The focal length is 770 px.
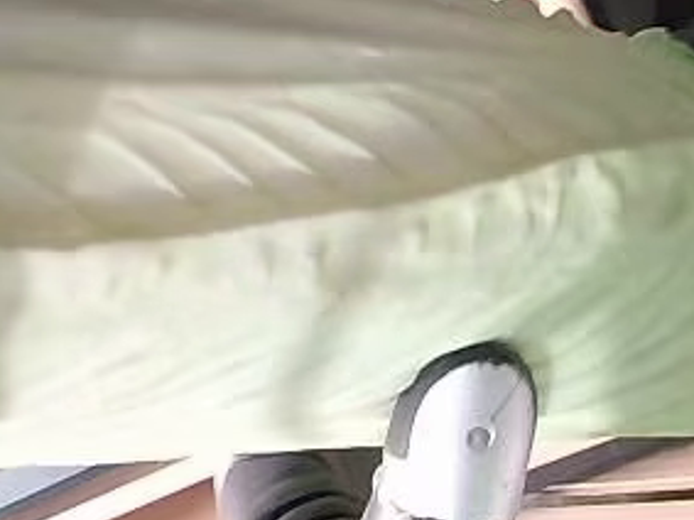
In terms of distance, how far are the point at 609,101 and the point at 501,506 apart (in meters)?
0.07

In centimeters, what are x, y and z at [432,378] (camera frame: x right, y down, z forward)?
(1.4, 2.1, 14.1)

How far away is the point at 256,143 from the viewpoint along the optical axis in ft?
0.36

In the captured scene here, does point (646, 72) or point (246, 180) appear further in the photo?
point (646, 72)

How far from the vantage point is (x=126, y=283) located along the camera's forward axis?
103mm

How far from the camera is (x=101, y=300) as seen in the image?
4.02 inches

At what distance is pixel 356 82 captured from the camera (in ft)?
0.39

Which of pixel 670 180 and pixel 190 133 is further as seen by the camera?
pixel 670 180

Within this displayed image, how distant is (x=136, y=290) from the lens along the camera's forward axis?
0.342ft

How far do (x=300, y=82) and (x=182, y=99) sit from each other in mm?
19

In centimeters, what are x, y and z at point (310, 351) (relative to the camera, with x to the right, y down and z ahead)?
(-0.6, 1.5, 12.7)

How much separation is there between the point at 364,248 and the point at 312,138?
0.061ft

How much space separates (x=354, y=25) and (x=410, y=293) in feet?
0.14

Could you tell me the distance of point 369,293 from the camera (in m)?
0.13

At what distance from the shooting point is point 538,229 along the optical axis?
0.443ft

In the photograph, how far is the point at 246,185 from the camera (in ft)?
0.36

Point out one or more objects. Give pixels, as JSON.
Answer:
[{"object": "cabbage", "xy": [381, 241]}]

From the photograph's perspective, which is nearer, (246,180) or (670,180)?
(246,180)
